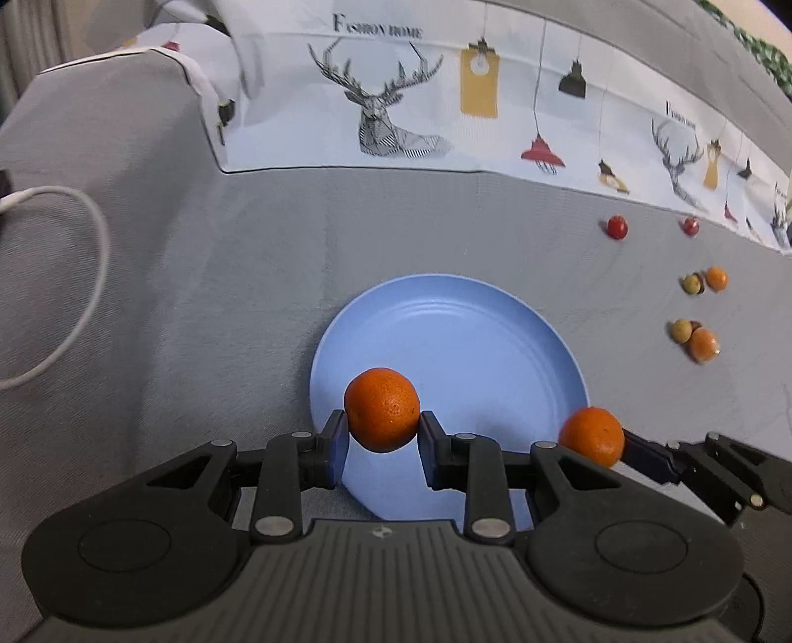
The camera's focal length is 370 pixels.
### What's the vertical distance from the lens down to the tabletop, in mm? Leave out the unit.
230

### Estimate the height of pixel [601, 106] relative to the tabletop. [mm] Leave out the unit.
101

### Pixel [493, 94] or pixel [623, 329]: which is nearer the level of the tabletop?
pixel [623, 329]

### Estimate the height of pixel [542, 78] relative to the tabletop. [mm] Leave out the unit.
113

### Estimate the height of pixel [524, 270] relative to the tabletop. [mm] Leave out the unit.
0

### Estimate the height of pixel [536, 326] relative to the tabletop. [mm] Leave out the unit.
20

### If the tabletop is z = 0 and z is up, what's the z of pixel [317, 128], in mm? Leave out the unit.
15

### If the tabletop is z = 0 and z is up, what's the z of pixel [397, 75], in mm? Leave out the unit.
75

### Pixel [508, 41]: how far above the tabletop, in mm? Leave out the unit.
156

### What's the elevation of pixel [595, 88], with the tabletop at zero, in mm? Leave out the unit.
128

